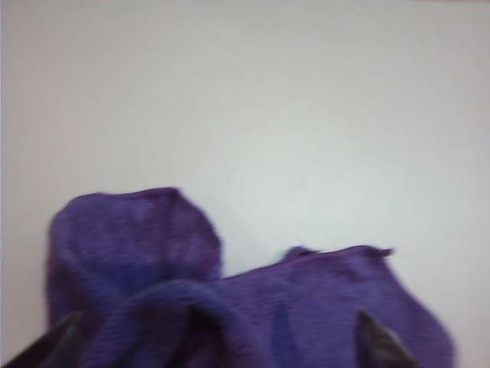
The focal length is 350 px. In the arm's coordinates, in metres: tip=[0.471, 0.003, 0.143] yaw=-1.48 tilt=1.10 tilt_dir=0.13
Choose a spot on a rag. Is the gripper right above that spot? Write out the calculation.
Rag: at (253, 299)
Going straight down, the gripper lands at: (231, 349)
Gap right in the image: about 0.006 m
Gap up in the image: about 0.026 m
Image right, in the arm's axes = (cos(yaw), sin(yaw)) = (cos(-1.48), sin(-1.48)) = (0.091, -0.996)
Image up, in the arm's axes = (-sin(yaw), cos(yaw)) = (0.996, 0.091)
Move = gap right * image right + gap up * image up = 0.006 * (0.091, -0.996) + 0.026 * (0.996, 0.091) = (0.026, -0.004) m
Goal = tip + move = (0.471, 0.003) + (0.026, -0.004) = (0.497, -0.001) m
Length of the move = sqrt(0.026^2 + (-0.004)^2) = 0.026 m
Lined up (within 0.02 m)? 0.026 >= 0.02, so no
